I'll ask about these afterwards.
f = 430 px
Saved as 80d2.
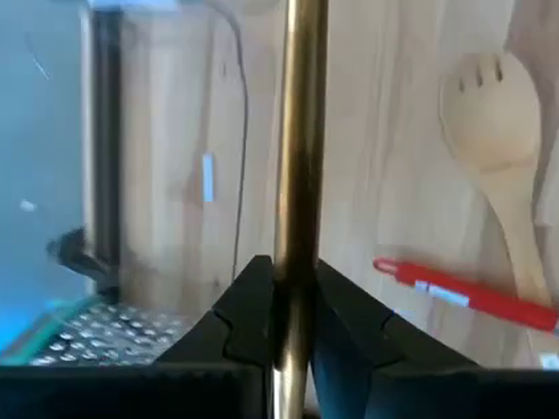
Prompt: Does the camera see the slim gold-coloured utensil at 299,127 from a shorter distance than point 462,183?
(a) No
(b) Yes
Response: b

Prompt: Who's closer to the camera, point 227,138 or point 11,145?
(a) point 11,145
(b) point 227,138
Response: b

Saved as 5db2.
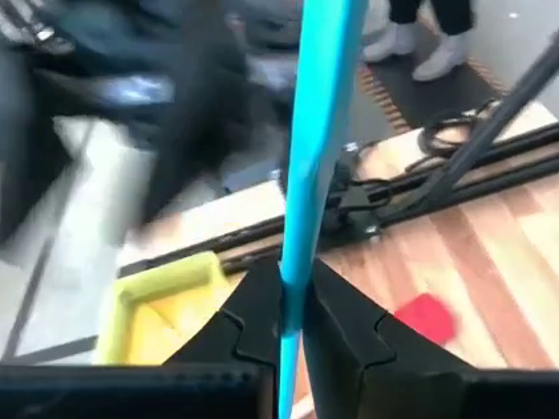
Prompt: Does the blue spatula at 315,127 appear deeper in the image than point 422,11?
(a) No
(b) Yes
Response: a

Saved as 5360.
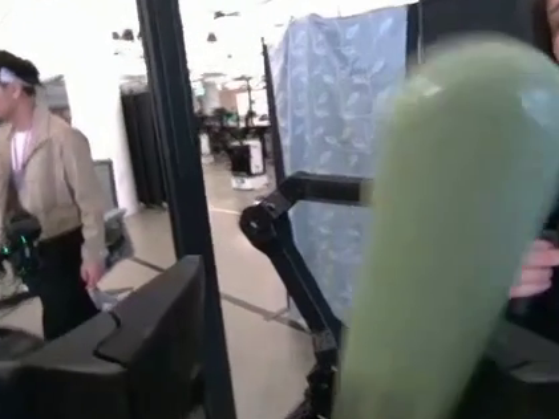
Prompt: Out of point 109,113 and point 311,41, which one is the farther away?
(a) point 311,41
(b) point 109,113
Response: b

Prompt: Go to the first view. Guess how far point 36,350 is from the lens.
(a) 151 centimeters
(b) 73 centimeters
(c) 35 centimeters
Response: c

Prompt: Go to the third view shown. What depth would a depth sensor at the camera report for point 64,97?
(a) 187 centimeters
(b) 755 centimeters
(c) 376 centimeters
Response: c

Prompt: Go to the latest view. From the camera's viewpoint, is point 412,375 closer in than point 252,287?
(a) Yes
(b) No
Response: a

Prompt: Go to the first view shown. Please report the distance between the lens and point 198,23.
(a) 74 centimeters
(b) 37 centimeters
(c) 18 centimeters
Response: b

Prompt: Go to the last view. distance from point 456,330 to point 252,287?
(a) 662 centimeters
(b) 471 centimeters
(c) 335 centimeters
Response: c

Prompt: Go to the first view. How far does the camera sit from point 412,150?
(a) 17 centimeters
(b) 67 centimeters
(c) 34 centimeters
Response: c

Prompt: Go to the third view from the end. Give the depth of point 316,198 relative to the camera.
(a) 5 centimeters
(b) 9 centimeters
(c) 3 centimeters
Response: b

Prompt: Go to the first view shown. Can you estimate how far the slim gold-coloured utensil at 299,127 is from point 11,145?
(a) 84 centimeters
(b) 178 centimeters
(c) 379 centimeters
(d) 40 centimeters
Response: b

